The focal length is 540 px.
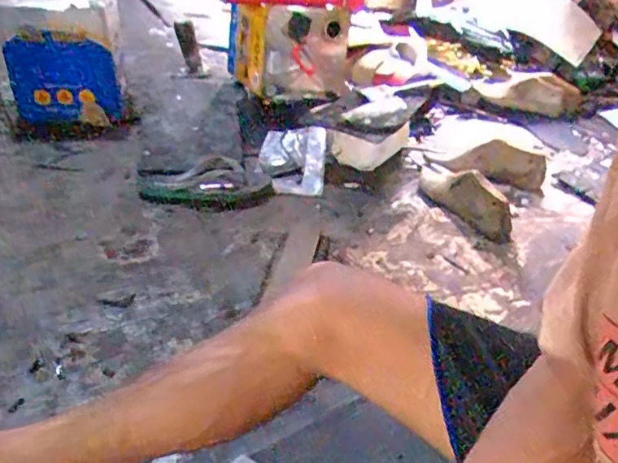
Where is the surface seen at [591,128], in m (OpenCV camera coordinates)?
(0.684, -0.249, 1.303)

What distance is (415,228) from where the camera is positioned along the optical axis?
3.182 feet

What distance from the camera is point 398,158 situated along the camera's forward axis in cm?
115.0

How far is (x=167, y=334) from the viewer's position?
744 millimetres

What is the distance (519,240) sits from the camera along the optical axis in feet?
3.024

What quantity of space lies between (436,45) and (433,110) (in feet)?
0.931

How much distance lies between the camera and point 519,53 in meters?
1.436

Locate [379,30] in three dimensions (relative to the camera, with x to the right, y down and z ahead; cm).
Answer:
(21.4, -61.3, 163.9)

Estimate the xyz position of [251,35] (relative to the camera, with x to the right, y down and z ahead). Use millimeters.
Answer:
(-134, -458, 1255)

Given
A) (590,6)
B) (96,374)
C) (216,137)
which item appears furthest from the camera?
(590,6)

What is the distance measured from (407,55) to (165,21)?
0.790 m

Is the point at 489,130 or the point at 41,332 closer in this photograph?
the point at 41,332

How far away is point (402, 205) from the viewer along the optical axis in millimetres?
1018

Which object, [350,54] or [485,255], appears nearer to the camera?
[485,255]

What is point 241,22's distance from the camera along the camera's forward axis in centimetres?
126.7

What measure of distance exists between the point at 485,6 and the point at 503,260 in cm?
99.5

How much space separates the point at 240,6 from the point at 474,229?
29.23 inches

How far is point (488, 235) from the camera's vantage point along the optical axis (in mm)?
925

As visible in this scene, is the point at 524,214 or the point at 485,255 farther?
the point at 524,214

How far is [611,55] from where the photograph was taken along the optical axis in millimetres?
1366

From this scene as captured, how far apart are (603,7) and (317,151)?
868 millimetres

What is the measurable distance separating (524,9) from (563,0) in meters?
0.097

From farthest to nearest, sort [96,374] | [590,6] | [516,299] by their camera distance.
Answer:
1. [590,6]
2. [516,299]
3. [96,374]
